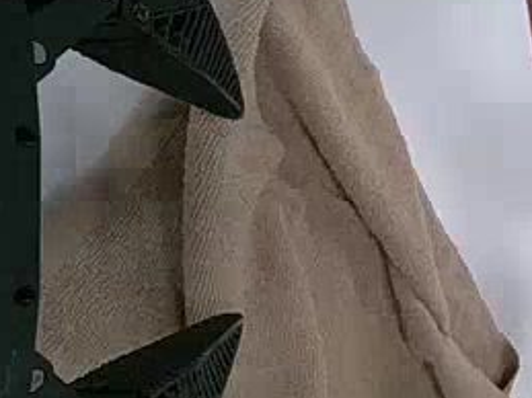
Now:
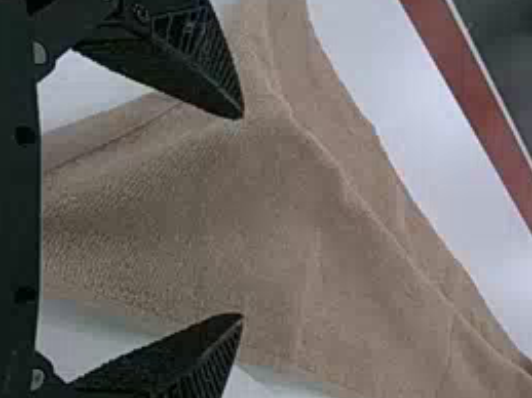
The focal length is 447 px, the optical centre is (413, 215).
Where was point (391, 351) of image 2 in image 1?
[378, 278]
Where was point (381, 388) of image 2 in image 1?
[355, 314]
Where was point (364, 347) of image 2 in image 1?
[351, 266]
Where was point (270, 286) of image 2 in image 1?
[263, 164]
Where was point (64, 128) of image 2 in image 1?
out of view
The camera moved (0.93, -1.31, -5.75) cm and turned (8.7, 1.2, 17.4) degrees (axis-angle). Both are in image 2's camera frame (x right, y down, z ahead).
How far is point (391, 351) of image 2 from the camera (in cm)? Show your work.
Same point in image 1: (378, 278)
Lens distortion: small
Without the rotation = (378, 278) rotated by (-8.7, -1.2, -17.4) degrees = (399, 358)
Parallax in x = 399 - 391 = 8 px, too small to triangulate
Estimated depth ≈ 40.0 cm
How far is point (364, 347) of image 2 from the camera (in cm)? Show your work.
Same point in image 1: (351, 266)
Lens distortion: small
Without the rotation = (351, 266) rotated by (-8.7, -1.2, -17.4) degrees = (369, 354)
Parallax in y = 354 - 347 = 7 px, too small to triangulate
Estimated depth ≈ 37.6 cm
